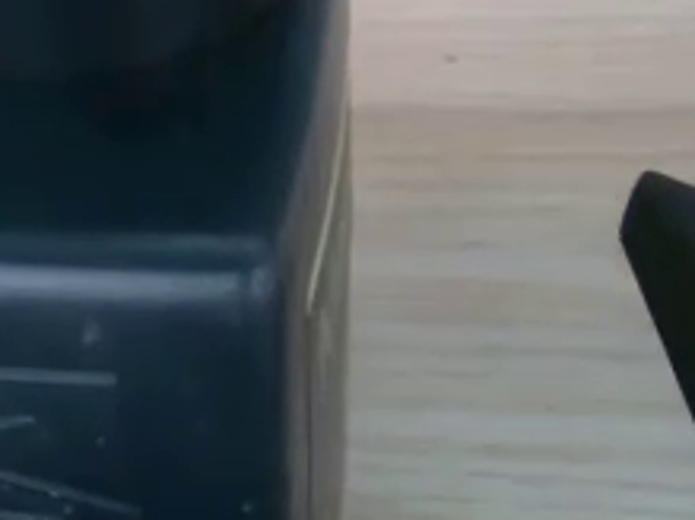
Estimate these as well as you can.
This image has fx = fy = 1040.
**depth check: the surface at x=93, y=185 vs the surface at x=677, y=489, which is farther**
surface at x=677, y=489

**Estimate, in the real 3D scene, the distance from the surface at x=46, y=296 to the surface at x=128, y=23. Give it in centimeters.**
1.9

**Find the depth of the dark bottle at x=65, y=378. Give it in centimeters.**
5.5

**For the log: distance between the surface at x=677, y=489 and the dark bottle at x=65, y=378? Give it in centimeters.**
12.8

**I need to know which is nearer the camera, the surface at x=20, y=84 or the surface at x=426, y=508.**
surface at x=20, y=84

**The surface at x=46, y=296 and the surface at x=560, y=439: which of them is farther from the lens?**
surface at x=560, y=439

